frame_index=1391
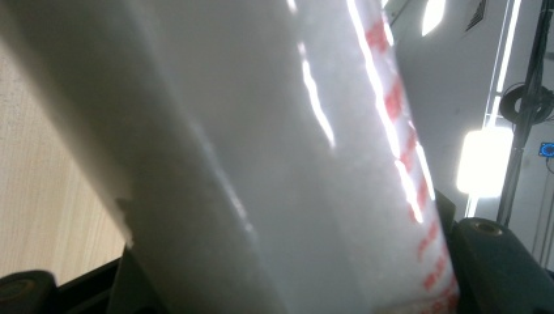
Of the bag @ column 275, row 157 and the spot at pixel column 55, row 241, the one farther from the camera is the spot at pixel column 55, row 241.
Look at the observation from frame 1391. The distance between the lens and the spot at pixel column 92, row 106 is 48 mm.
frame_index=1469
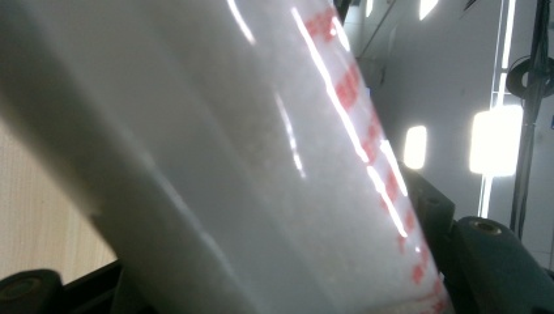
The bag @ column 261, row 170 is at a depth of 55 mm.
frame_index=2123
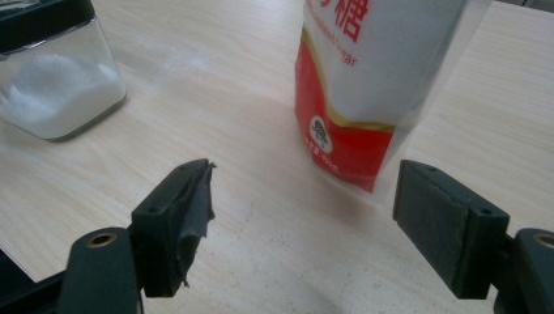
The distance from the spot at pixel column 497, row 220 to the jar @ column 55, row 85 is 231 mm.
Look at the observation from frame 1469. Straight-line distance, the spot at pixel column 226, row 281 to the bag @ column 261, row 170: 24 mm.
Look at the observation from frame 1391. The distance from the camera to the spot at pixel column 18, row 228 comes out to 179 mm.
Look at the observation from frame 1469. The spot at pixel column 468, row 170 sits 2357 mm from the camera.
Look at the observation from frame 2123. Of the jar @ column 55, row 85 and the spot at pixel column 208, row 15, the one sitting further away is the spot at pixel column 208, row 15.
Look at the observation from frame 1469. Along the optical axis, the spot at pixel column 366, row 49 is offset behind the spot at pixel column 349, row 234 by 3189 mm.
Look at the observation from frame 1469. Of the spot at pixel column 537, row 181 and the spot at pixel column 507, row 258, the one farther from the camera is the spot at pixel column 537, row 181.
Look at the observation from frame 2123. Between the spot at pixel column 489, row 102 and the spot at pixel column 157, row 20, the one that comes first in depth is the spot at pixel column 489, row 102.
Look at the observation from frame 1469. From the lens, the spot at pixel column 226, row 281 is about 57 mm away.
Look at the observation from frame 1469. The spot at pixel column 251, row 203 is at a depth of 56 mm.
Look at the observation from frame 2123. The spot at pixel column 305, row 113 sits 183 mm from the camera.
